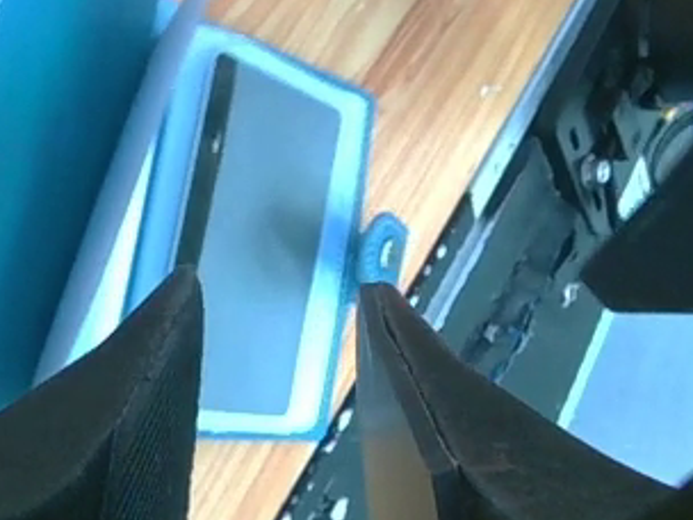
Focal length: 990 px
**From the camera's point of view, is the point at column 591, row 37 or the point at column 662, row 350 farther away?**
the point at column 662, row 350

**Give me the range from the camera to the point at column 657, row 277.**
20.9 cm

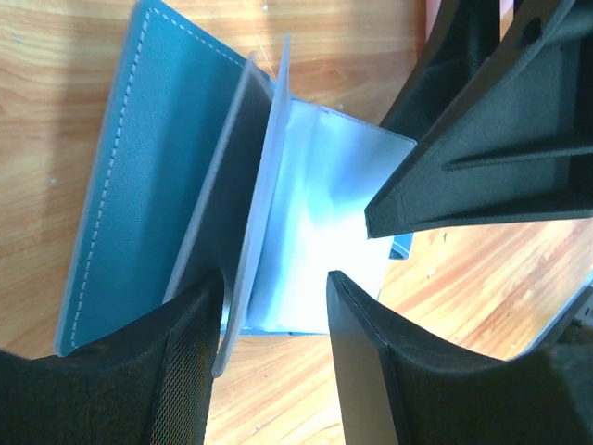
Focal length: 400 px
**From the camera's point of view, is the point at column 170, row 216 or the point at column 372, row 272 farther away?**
the point at column 372, row 272

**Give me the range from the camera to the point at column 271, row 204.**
16.0 cm

